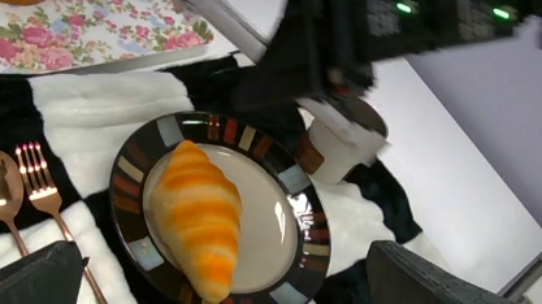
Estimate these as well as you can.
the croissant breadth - 2.9in
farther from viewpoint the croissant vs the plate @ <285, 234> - The plate
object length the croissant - 4.3in
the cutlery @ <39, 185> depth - 16.3in
